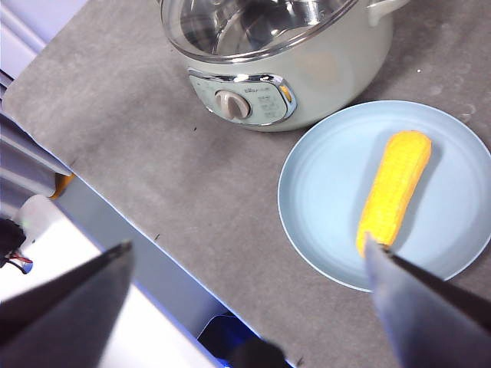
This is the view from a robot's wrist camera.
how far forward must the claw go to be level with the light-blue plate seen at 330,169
Roughly 25cm.
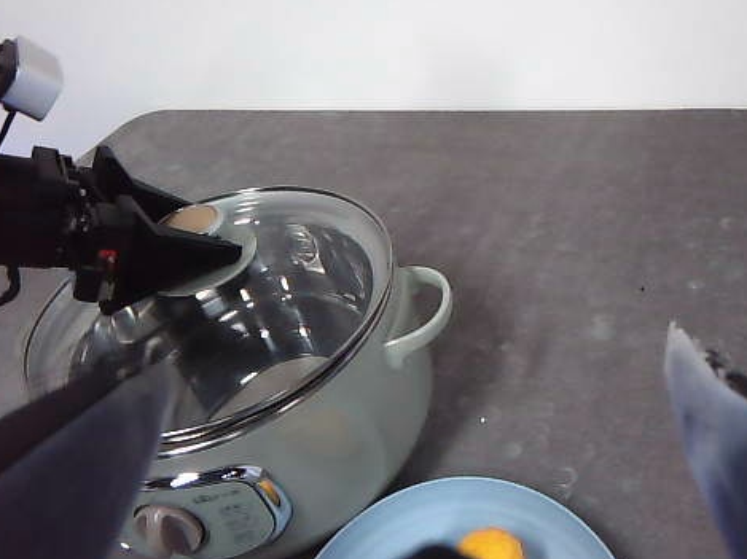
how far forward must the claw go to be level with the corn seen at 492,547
Roughly 19cm.
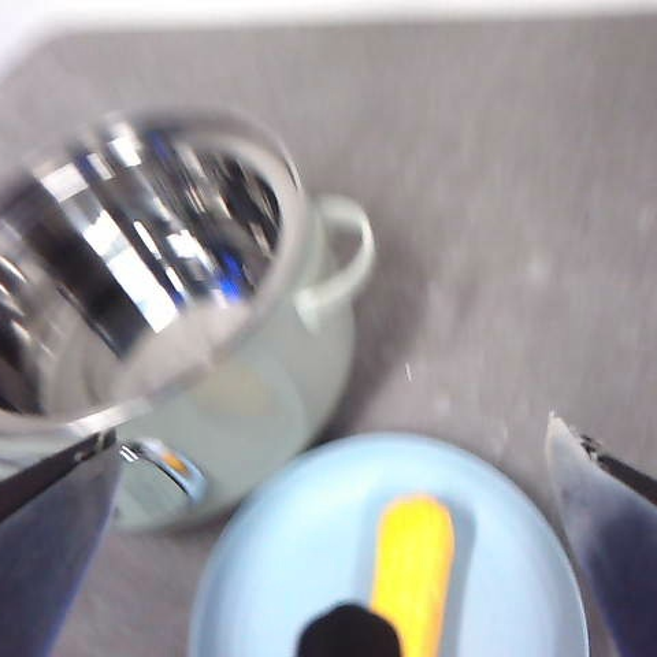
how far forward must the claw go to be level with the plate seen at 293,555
Roughly 17cm.
